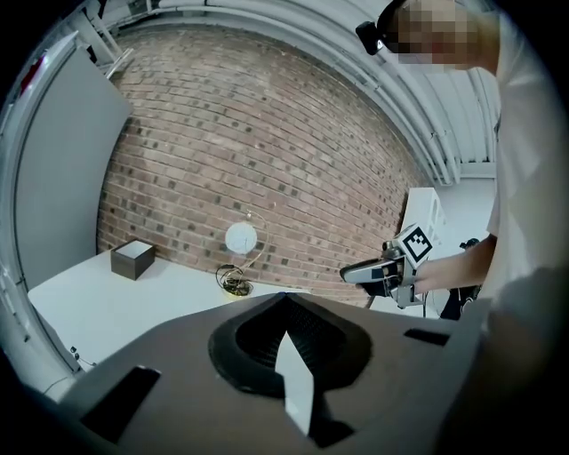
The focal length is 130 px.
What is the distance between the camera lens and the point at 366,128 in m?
0.87

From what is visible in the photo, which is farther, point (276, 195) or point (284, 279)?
point (284, 279)

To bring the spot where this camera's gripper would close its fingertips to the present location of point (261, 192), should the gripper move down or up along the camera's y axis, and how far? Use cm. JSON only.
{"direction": "up", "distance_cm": 24.4}

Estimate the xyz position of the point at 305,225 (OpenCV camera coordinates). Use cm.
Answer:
(11.8, -1.5, 81.5)

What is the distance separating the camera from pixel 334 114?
0.76 meters

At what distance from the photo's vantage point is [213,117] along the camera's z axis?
1.793ft

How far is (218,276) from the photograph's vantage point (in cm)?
65.9

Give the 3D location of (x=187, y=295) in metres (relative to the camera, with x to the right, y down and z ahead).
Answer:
(-0.403, 0.276, 0.439)

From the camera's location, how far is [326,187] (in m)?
0.82

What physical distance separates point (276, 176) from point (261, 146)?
0.608 ft

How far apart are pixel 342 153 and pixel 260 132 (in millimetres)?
569

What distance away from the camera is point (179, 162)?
535 mm

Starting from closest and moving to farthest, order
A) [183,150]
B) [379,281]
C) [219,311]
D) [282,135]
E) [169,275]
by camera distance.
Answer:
[219,311] < [379,281] < [169,275] < [183,150] < [282,135]

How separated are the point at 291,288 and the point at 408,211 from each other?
1.35 meters

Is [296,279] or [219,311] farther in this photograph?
[296,279]

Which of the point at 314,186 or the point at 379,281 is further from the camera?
the point at 314,186

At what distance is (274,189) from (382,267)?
2.066 feet

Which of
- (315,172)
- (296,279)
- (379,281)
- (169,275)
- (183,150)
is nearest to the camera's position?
(379,281)

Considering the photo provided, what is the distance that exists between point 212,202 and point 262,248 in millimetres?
370

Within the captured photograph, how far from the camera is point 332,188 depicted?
841mm

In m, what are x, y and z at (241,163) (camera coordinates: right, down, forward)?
(-0.233, -0.333, 0.642)

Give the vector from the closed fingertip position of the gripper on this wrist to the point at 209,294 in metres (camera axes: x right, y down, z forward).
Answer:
(-0.346, 0.242, 0.399)

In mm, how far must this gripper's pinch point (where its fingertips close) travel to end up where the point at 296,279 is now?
807

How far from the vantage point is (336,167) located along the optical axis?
0.82 m

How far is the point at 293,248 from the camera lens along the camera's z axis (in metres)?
0.82

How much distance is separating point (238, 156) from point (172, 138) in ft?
1.25

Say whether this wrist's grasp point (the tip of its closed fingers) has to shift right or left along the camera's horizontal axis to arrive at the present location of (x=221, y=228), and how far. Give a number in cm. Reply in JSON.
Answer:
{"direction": "left", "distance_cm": 34.5}
